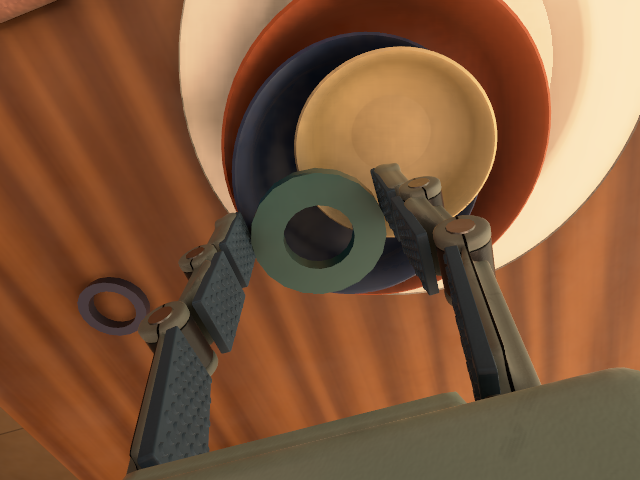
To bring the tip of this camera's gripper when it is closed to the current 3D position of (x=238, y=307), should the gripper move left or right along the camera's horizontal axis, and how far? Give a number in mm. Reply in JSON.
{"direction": "left", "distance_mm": 29}

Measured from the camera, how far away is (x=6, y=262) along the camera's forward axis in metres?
0.279

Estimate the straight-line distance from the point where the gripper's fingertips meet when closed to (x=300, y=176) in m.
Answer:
0.025

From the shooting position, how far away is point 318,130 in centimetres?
20.8

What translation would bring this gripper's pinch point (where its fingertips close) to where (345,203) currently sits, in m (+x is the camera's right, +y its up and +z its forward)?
(0.016, 0.012, 0.008)

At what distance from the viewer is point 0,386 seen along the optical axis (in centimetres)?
33.6

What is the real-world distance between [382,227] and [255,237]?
6.3 cm

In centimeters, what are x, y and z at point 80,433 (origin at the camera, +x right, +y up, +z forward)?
(-23.8, -19.2, 37.0)

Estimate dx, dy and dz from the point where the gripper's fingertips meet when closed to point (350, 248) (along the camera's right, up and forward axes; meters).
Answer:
(0.019, -0.009, 0.022)

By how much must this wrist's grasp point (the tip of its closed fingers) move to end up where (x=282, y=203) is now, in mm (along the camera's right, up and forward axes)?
(-14, 12, 7)

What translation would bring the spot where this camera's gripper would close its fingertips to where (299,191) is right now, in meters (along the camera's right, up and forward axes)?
(-0.006, 0.018, 0.004)

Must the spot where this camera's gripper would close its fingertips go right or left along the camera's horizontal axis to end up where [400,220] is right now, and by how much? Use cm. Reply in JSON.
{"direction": "right", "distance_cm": 3.2}

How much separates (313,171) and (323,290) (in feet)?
0.216

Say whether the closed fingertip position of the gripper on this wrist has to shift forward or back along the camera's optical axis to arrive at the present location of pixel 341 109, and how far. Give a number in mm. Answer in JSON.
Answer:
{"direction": "forward", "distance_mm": 36}

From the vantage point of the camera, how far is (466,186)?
20.0cm

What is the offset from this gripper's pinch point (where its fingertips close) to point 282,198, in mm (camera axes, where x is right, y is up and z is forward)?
(-14, 14, 6)

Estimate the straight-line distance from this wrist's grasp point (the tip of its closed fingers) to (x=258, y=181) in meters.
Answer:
0.060

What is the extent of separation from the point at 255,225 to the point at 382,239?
64mm

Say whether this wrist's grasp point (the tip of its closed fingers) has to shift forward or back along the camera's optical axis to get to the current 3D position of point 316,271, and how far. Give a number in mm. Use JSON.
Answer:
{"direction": "forward", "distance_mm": 25}

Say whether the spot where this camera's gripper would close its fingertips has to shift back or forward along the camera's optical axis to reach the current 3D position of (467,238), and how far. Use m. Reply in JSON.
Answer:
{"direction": "back", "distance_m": 0.068}
